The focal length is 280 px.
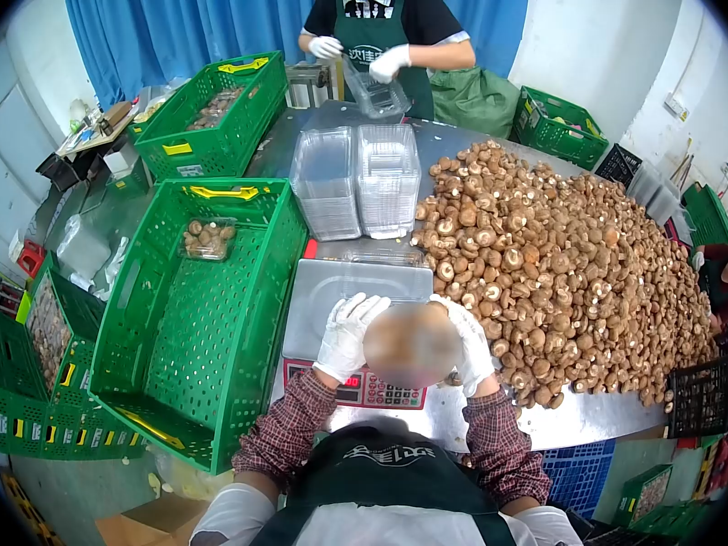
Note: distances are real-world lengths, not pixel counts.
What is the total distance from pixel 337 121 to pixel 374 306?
64.2cm

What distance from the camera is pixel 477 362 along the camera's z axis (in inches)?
14.72

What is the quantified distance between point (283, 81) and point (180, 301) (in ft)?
3.125

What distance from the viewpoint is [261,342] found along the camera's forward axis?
1.671 feet

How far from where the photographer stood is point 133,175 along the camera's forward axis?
1.497m

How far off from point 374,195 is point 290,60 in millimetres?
1476

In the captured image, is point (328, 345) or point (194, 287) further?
point (194, 287)

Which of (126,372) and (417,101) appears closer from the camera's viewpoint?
(126,372)

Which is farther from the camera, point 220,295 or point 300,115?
point 300,115

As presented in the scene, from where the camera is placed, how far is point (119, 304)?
0.455 m

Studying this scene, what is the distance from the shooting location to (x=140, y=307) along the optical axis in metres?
0.535

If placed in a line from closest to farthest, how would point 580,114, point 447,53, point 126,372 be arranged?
1. point 126,372
2. point 447,53
3. point 580,114

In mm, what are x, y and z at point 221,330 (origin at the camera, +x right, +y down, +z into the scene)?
(-350, 143, 618)

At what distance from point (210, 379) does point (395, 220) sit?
587 mm

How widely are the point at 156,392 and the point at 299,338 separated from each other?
44.9 cm

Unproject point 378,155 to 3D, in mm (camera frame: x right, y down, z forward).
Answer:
(33, -274, 611)

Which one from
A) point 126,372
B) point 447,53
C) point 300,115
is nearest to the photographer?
point 126,372

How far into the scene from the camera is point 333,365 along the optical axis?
1.314ft

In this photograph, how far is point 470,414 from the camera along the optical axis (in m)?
0.381

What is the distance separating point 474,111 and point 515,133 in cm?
32.4

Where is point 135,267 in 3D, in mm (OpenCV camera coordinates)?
(-547, -6, 509)

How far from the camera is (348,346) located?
405 mm

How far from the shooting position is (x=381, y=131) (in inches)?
23.48
